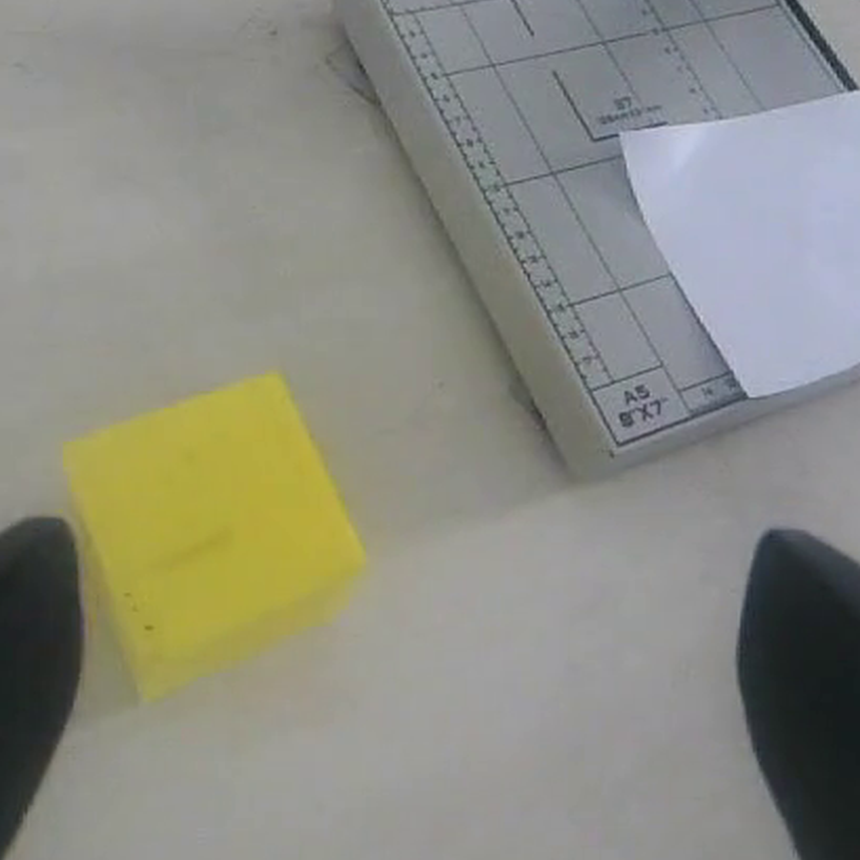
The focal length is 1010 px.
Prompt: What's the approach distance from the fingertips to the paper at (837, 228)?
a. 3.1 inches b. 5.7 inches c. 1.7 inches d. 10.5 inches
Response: d. 10.5 inches

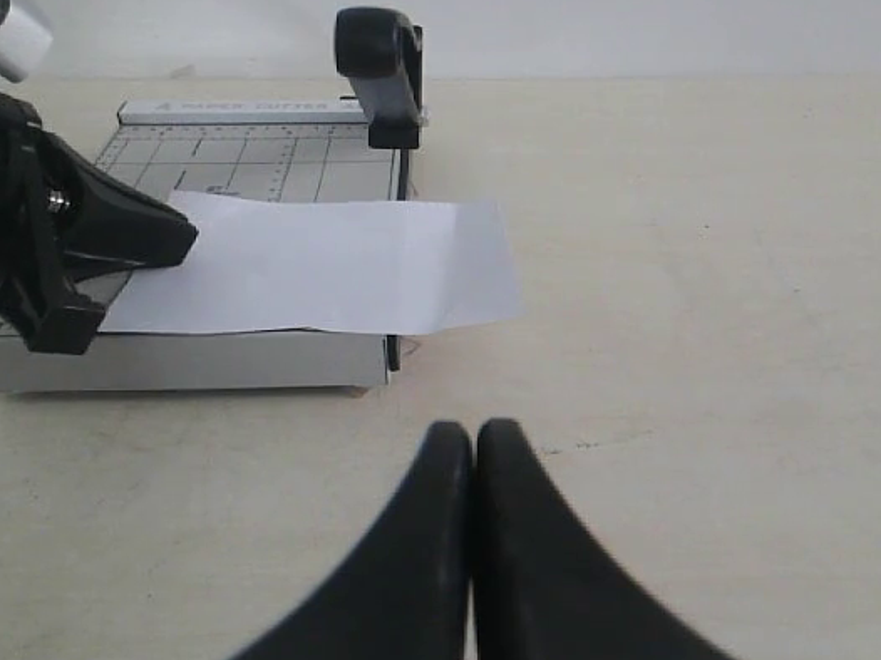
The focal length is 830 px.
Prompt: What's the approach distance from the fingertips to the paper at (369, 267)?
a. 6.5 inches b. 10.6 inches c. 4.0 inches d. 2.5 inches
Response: b. 10.6 inches

